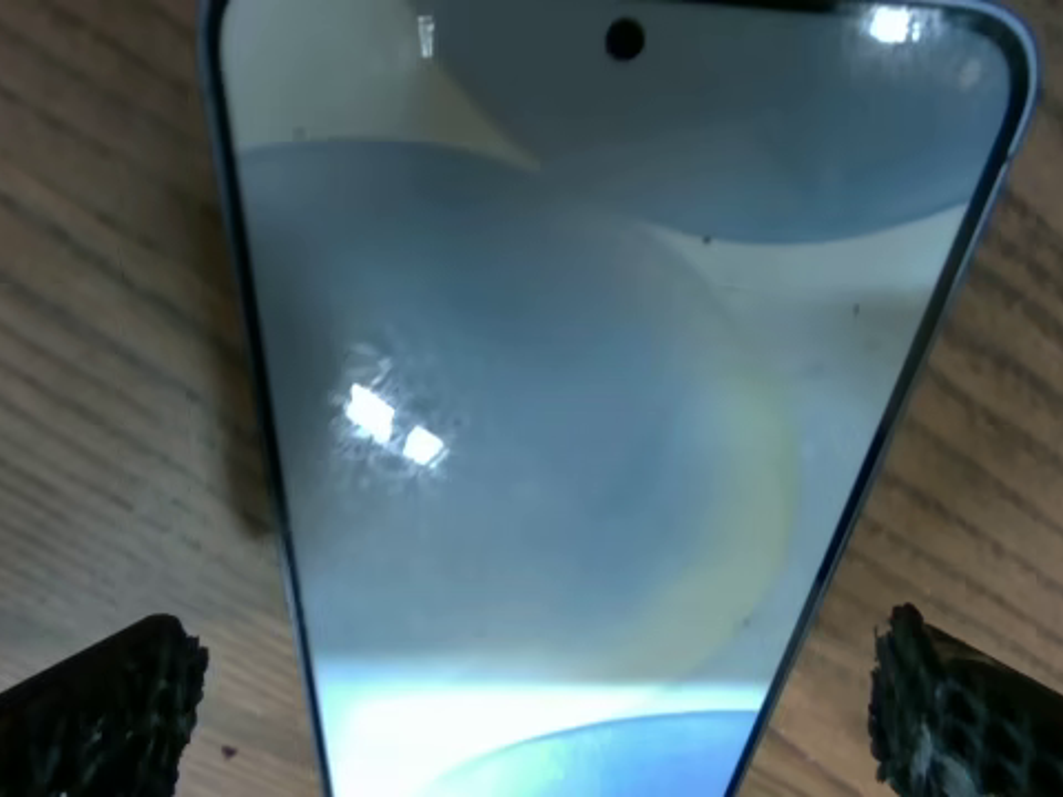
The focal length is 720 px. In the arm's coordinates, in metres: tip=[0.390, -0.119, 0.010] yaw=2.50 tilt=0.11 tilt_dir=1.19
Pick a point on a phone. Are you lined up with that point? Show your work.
Phone: pixel (607, 213)
Spot straight below the gripper: (534, 601)
Offset right in the picture ≈ 0.007 m
Offset up in the picture ≈ 0.056 m
Picture right, in the arm's axes = (cos(yaw), sin(yaw)) = (cos(2.50), sin(2.50)) = (-0.801, 0.598)
Picture up, in the arm's axes = (-sin(yaw), cos(yaw)) = (-0.598, -0.801)
Move = offset right × picture right + offset up × picture up = 0.007 × (-0.801, 0.598) + 0.056 × (-0.598, -0.801) = (-0.039, -0.041) m
Target = tip + move = (0.390, -0.119) + (-0.039, -0.041) = (0.351, -0.160) m
Length of the move = √((-0.039)² + (-0.041)²) = 0.057 m
Lined up (within 0.02 m)? 0.057 ≥ 0.02, so no
